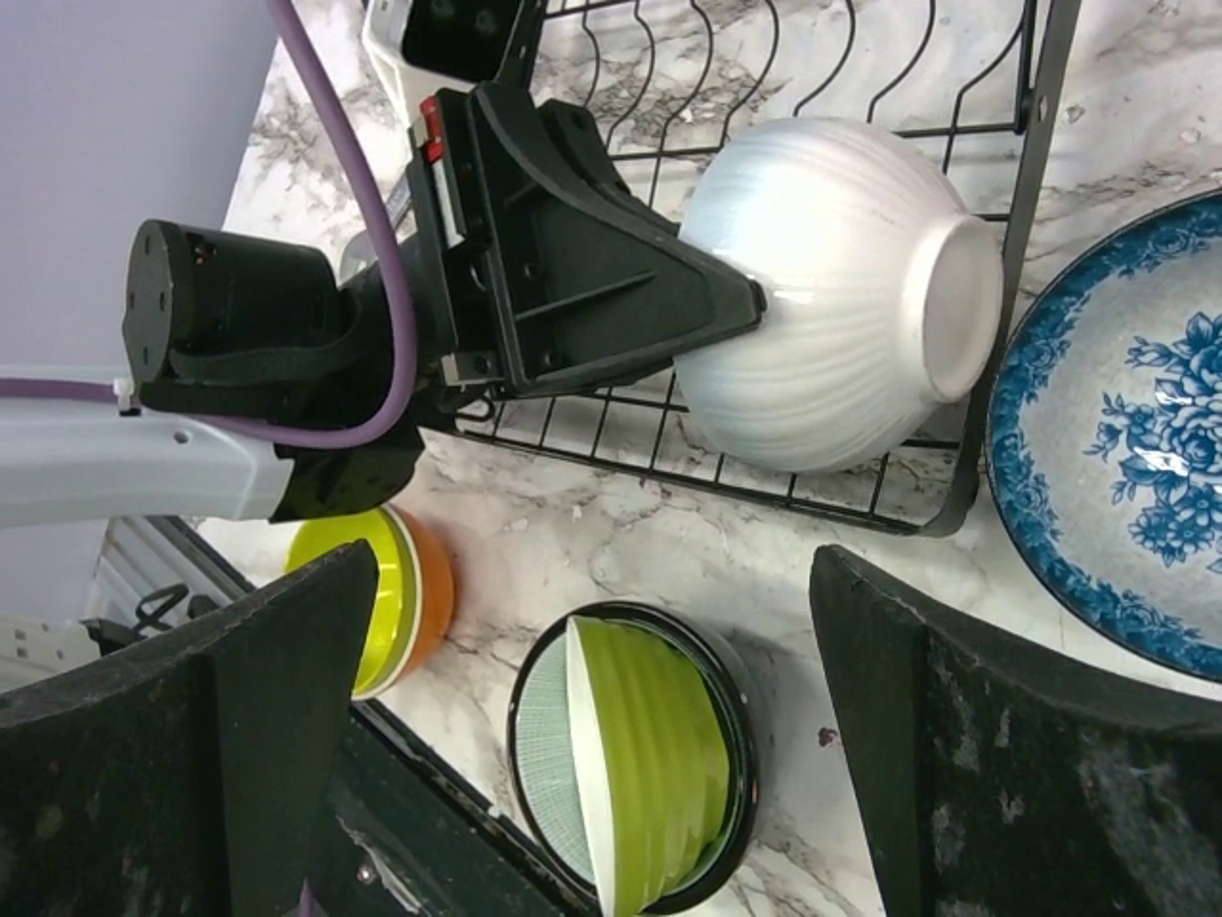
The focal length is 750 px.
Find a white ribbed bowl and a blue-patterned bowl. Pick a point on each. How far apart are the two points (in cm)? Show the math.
White ribbed bowl: pixel (875, 268), depth ~ 20.1 cm
Blue-patterned bowl: pixel (1104, 415), depth ~ 22.7 cm
Gap across the image ~ 8.8 cm
Depth gap = 22.7 - 20.1 = 2.6 cm
Distance = sqrt(gap across the image**2 + depth gap**2) = sqrt(8.8**2 + 2.6**2) = 9.2 cm
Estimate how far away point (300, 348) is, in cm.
27.5
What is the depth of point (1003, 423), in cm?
21.9
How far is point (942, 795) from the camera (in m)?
0.088
